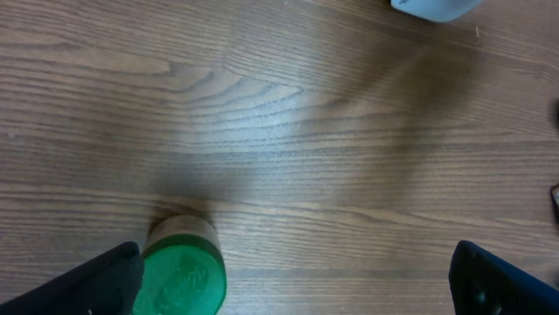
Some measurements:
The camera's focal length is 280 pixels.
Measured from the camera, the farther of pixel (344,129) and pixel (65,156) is pixel (344,129).
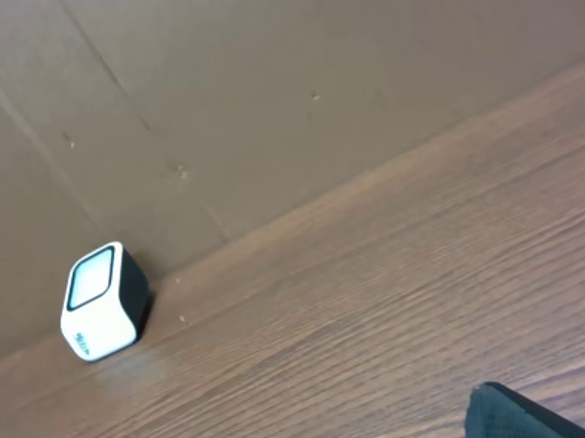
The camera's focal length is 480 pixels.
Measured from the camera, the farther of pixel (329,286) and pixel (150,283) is pixel (150,283).
